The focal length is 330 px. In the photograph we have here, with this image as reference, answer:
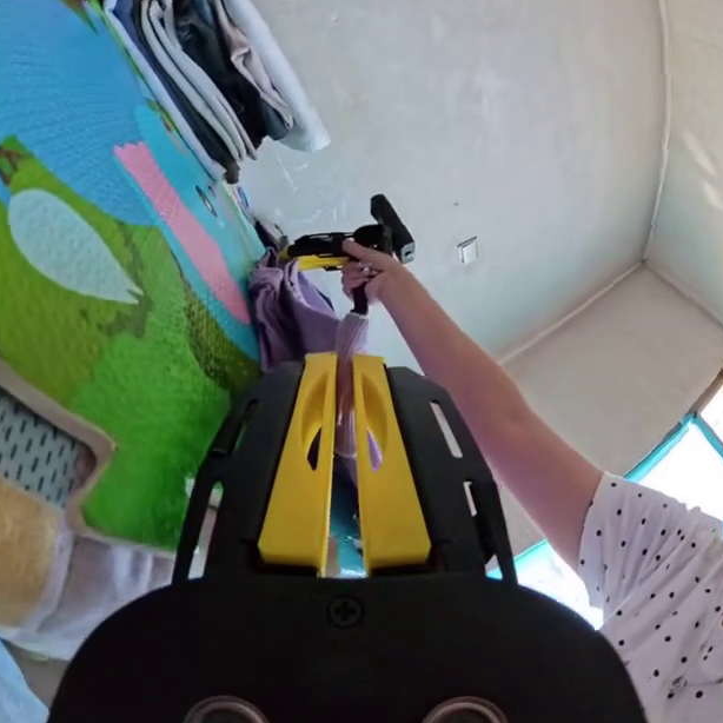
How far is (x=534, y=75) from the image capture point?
3.054ft

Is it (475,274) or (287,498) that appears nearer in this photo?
(287,498)

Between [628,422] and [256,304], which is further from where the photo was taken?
[628,422]

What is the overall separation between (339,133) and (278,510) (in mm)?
1202

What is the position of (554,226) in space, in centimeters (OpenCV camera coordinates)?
(110.6, -76.1, 161.8)

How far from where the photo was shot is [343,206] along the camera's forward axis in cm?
117.1

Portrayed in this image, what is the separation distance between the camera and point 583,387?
210.5 centimetres

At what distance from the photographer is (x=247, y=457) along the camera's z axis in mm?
79

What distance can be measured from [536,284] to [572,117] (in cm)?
105.8

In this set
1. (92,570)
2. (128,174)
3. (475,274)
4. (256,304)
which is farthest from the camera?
(475,274)

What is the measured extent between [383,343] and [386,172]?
0.884 metres

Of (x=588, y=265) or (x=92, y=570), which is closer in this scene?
(x=92, y=570)

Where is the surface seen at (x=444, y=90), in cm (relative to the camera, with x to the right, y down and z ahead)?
(30.4, -96.6, 92.6)

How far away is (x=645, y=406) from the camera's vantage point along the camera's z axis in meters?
1.861

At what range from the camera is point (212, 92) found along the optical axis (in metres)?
0.434

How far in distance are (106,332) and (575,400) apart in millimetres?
2577

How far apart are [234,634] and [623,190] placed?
8.566 ft

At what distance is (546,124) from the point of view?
43.93 inches

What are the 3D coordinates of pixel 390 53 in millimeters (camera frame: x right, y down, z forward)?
(100, -993, 790)

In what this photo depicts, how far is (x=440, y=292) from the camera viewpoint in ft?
5.481

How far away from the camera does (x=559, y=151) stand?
4.090 feet

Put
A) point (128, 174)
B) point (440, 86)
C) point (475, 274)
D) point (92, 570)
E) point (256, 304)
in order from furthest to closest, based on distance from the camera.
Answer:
point (475, 274)
point (440, 86)
point (256, 304)
point (128, 174)
point (92, 570)

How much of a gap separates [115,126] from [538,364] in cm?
264.8
